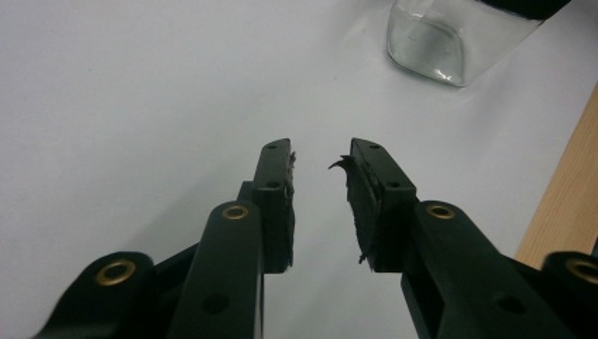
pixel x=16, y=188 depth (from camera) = 139 mm
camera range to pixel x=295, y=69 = 205 mm
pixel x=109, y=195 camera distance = 147 mm
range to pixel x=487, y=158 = 216 mm
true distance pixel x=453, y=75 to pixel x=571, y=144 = 127 mm
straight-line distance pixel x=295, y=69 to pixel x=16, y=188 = 162 mm
